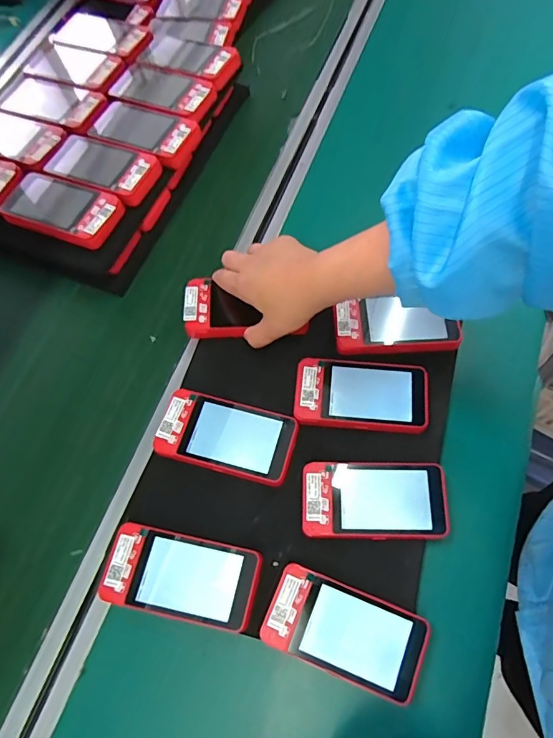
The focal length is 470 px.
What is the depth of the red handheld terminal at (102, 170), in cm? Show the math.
Edge pixels: (59, 148), (153, 187)
Actual size ~ 11.1 cm
Size in the image = sqrt((153 - 59)**2 + (187 - 148)**2) = 102 px
Distance from the camera = focal length * actual size / size in the image = 470 * 11.1 / 102 = 51.1 cm
